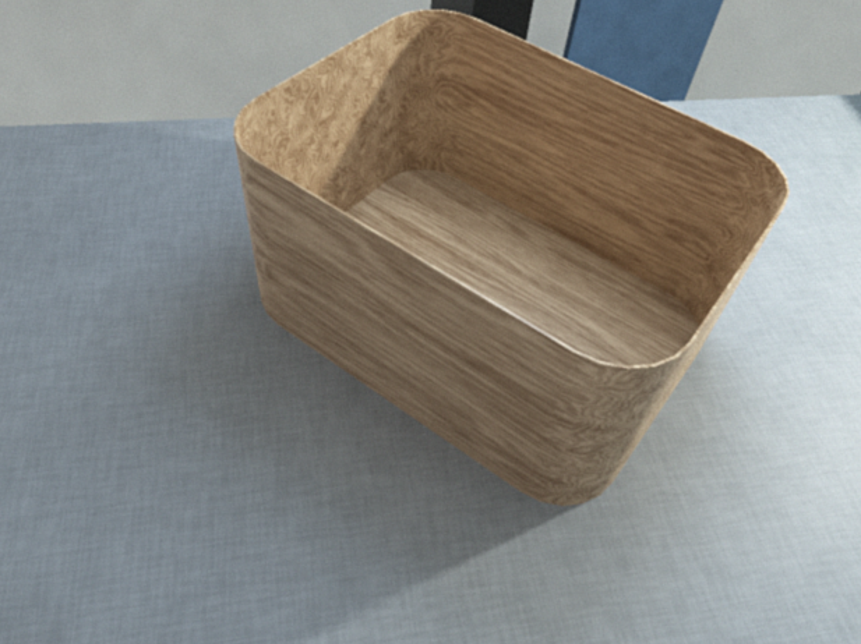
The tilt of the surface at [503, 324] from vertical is 0 degrees.
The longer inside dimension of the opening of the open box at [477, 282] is 31 cm.
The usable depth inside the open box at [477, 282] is 15 cm.
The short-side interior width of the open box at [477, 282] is 23 cm.
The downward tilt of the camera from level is 50 degrees.
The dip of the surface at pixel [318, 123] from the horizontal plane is 90 degrees.
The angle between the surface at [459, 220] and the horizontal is 0 degrees.
